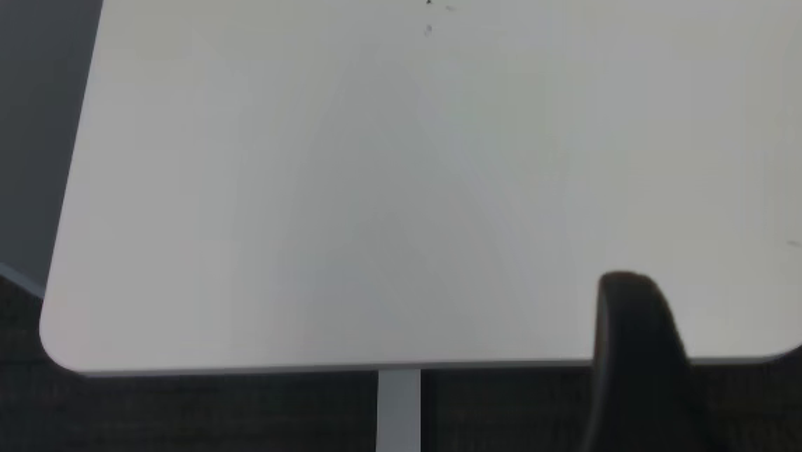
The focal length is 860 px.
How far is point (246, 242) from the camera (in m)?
0.507
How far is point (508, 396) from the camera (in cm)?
125.5
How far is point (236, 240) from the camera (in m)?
0.507
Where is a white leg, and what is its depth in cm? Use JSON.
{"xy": [397, 386], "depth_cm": 125.2}
